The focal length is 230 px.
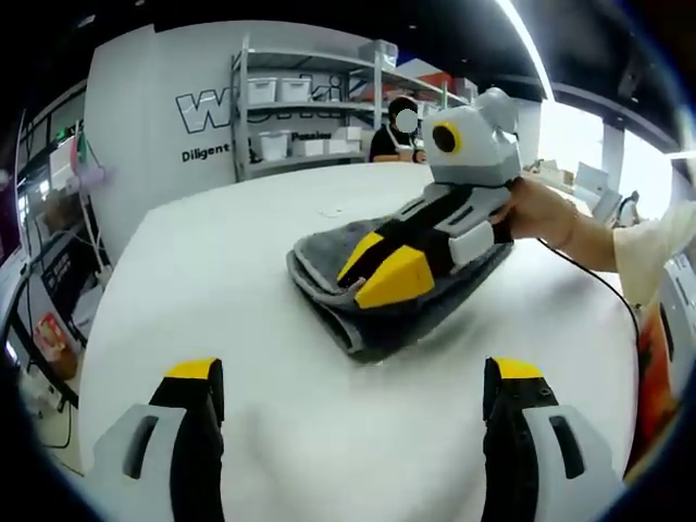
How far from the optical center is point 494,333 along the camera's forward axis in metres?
0.185

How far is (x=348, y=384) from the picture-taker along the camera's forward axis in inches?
5.98

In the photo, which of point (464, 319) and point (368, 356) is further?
point (464, 319)

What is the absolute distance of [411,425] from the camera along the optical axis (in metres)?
0.121

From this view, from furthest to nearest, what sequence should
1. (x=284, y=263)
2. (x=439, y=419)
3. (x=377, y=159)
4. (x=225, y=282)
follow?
1. (x=377, y=159)
2. (x=284, y=263)
3. (x=225, y=282)
4. (x=439, y=419)

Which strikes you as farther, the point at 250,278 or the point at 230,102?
the point at 230,102

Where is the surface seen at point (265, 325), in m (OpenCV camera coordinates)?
(-0.081, 0.060, 0.200)

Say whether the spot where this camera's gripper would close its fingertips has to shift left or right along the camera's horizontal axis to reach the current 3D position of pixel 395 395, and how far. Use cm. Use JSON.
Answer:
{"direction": "right", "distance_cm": 3.3}

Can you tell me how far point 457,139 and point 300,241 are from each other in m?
0.198

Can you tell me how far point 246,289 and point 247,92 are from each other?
6.562 ft

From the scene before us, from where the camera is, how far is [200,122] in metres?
1.670

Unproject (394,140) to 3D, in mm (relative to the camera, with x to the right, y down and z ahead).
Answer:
(283, -820, 1404)

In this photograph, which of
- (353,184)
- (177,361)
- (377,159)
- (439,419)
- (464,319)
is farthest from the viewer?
(377,159)

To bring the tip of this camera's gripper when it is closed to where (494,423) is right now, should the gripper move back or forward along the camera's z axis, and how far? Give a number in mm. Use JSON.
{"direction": "back", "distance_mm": 70}

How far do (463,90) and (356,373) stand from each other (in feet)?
18.365

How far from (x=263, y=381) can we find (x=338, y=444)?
74mm

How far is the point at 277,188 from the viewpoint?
667 millimetres

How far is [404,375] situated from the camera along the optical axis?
15.7 centimetres

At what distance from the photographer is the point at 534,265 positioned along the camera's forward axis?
0.940 feet

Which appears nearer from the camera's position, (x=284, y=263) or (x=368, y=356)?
(x=368, y=356)

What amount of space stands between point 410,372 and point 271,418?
0.108 metres

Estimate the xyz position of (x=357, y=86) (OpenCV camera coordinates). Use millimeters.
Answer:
(64, -2437, 2546)

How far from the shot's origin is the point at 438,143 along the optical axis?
6.23 inches

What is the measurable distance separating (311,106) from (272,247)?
201.9 centimetres

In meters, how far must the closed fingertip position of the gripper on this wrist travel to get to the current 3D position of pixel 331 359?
0.056

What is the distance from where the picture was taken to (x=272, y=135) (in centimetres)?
185.8

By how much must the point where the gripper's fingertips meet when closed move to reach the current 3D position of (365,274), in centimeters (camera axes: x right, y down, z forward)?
(1.2, -4.0, 4.7)
